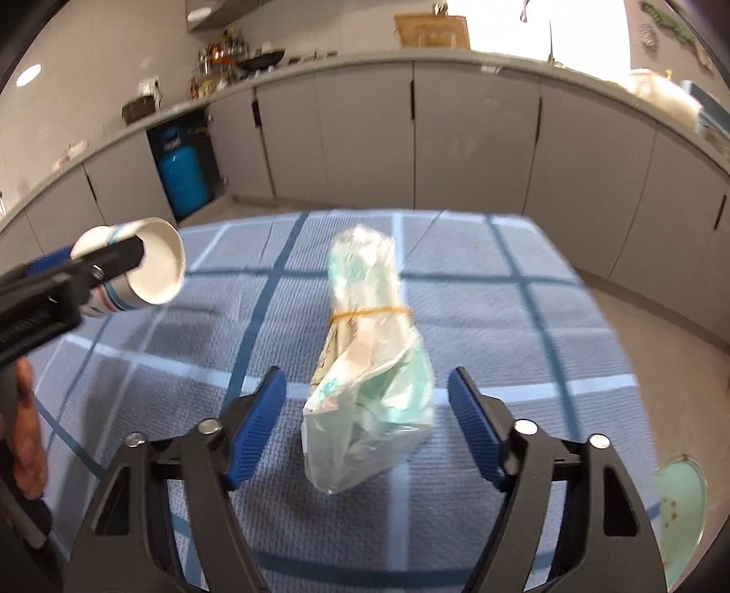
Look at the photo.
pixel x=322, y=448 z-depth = 107 millimetres
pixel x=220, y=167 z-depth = 1510 millimetres
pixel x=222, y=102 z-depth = 1140 millimetres
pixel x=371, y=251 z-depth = 169 millimetres
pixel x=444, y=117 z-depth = 789 millimetres
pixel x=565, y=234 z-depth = 815 millimetres
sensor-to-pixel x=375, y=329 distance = 136 millimetres
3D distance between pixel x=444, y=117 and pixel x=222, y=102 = 1223 millimetres
